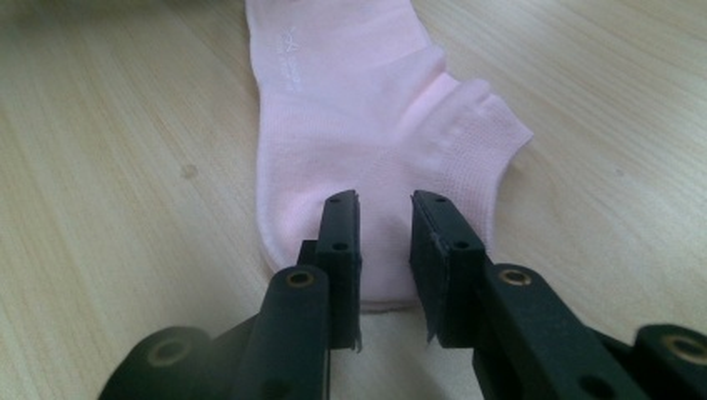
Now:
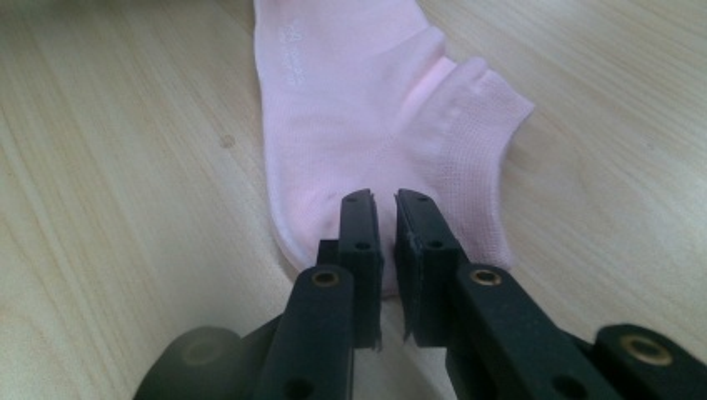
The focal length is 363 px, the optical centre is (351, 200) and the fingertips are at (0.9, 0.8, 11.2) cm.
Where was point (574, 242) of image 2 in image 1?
[548, 275]
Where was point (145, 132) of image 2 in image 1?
[100, 161]
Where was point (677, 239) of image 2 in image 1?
[648, 269]
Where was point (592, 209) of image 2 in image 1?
[566, 239]
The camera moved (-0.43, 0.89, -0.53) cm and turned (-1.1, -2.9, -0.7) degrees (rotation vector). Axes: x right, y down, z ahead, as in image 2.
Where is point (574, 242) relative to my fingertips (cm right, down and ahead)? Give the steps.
In image 1: (548, 275)
Lens distortion: small
Without the rotation = (548, 275) rotated by (1.1, 2.9, 0.7) degrees = (571, 272)
Shift in y = 272 - 242 = 30 px
Pixels from centre = 272 - 200 = 72 px
Depth = (focal length × move down - pixels from centre × move ahead) / shift = (363 × 0.89 - 72 × (-0.53)) / 30 = (323.07 - (-38.16)) / 30 = 361.23 / 30 = 12.0 cm
Right of the camera = (x - centre x) × depth / focal length = (574 - 351) × 12.0 / 363 = 7.4 cm
Down from the camera = (y - centre y) × depth / focal length = (242 - 200) × 12.0 / 363 = 1.4 cm
Offset = (right, down, depth) - fingertips = (7.4, 1.4, 12.0) - (0.9, 0.8, 11.2) = (6.5, 0.6, 0.8) cm
Is that point where the fingertips would close? no
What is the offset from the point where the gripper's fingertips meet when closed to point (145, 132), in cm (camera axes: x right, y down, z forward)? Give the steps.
In image 1: (100, 161)
Lens distortion: small
Without the rotation = (100, 161) rotated by (1.1, 2.9, 0.7) degrees = (126, 152)
Shift in y = 152 - 132 = 20 px
Pixels from centre = 152 - 200 = -48 px
Depth = (focal length × move down - pixels from centre × move ahead) / shift = (363 × 0.89 - (-48) × (-0.53)) / 20 = (323.07 - 25.44) / 20 = 297.63 / 20 = 14.9 cm
Right of the camera = (x - centre x) × depth / focal length = (145 - 351) × 14.9 / 363 = -8.5 cm
Down from the camera = (y - centre y) × depth / focal length = (132 - 200) × 14.9 / 363 = -2.8 cm
Offset = (right, down, depth) - fingertips = (-8.5, -2.8, 14.9) - (0.9, 0.8, 11.2) = (-9.4, -3.6, 3.7) cm
Is that point where the fingertips would close? no
